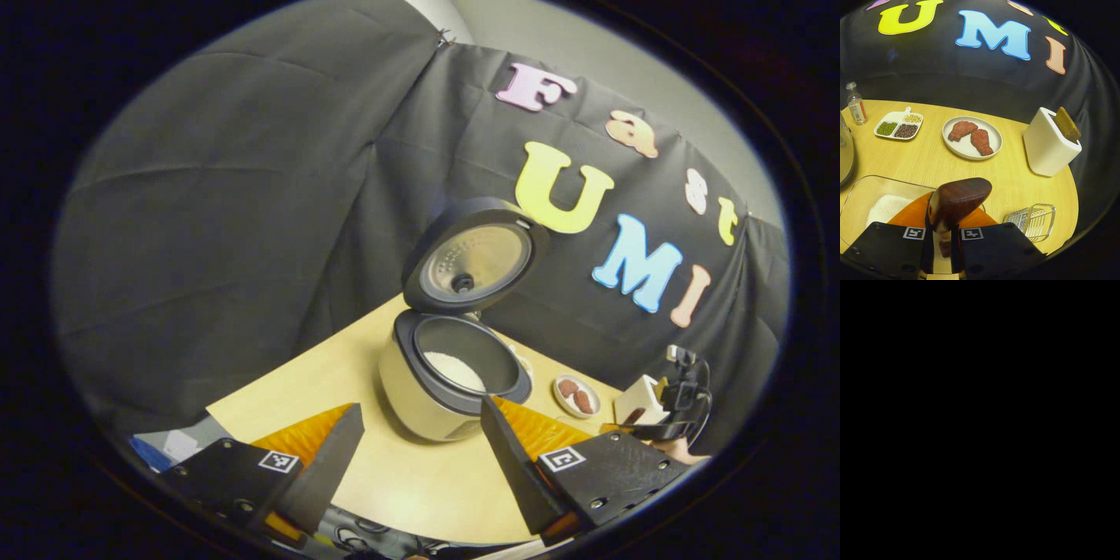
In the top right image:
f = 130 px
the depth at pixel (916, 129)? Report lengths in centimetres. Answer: about 37.2 cm
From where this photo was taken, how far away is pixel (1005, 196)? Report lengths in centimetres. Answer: about 29.5 cm
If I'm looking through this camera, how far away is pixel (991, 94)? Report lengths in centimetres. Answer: about 65.1 cm
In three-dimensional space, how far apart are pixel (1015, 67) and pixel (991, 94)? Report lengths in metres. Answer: about 0.239 m
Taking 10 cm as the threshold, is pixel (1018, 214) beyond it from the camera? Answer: yes
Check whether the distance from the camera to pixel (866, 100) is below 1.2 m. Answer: yes
